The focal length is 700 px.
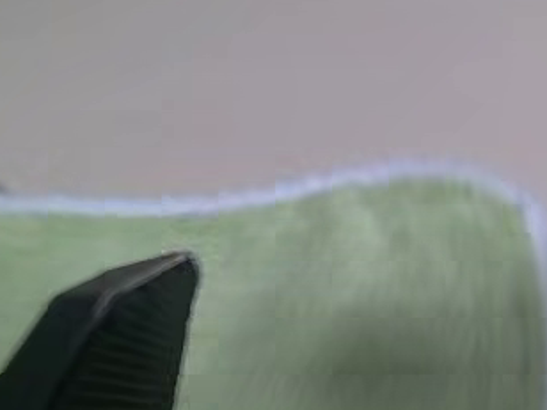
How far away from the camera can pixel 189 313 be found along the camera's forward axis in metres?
0.102

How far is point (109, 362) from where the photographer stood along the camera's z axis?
0.248ft

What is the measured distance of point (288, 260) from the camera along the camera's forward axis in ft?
0.664

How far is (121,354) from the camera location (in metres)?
0.079

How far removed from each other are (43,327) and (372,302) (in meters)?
0.115

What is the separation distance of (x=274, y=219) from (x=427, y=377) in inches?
3.20

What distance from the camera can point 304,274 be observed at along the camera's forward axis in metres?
0.195

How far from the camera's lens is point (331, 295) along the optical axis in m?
0.185

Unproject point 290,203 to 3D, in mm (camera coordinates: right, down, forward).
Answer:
(6, -1, 224)

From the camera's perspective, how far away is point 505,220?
0.605 ft

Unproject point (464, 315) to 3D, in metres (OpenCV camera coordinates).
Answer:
(0.047, 0.027, 0.166)

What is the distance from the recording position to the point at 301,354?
0.174 m

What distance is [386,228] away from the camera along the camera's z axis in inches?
7.82

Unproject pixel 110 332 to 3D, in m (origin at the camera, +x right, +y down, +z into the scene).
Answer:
(-0.017, 0.014, 0.077)
